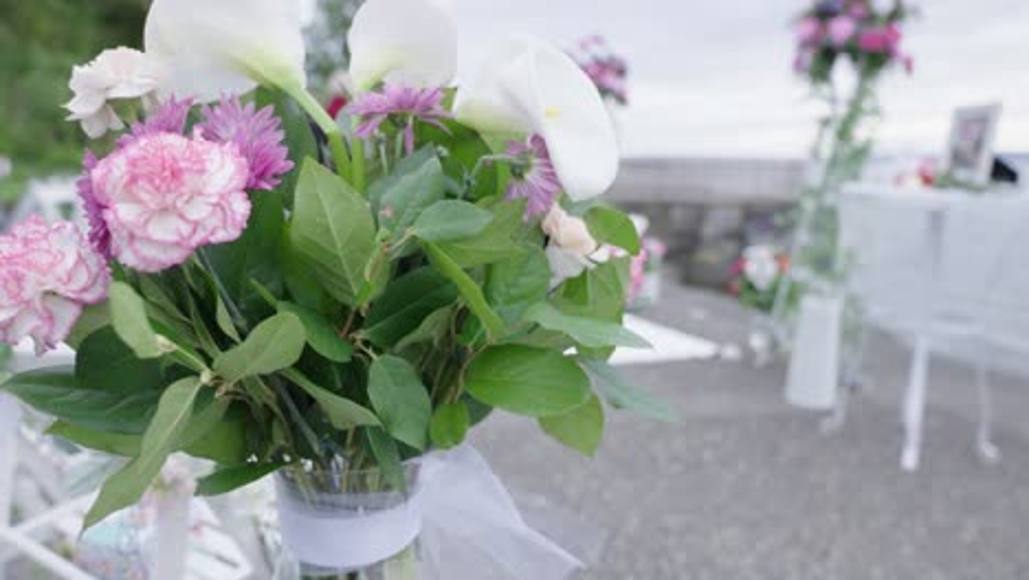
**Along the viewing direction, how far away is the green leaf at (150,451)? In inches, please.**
19.8 inches

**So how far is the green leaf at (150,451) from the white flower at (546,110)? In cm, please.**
23.2 centimetres

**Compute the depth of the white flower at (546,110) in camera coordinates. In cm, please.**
51.7 centimetres

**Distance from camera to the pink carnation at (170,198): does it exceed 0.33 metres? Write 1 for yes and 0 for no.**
1

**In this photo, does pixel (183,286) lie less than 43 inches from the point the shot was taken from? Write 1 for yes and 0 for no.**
1

